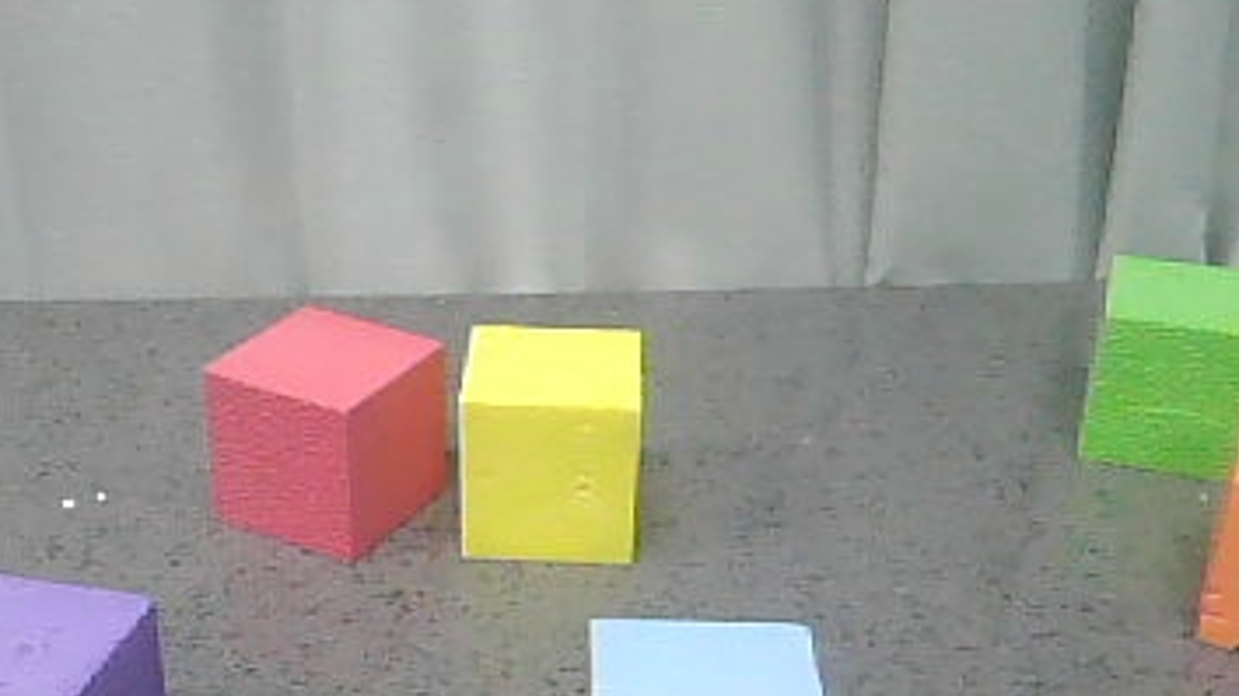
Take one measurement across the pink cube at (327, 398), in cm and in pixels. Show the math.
Actual size ≈ 8.8 cm
Edge pixels: (327, 313), (327, 550)
Apparent size = 550 - 313 = 237 px
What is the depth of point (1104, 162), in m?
0.781
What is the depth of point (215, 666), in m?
0.539
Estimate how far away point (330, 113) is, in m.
0.740
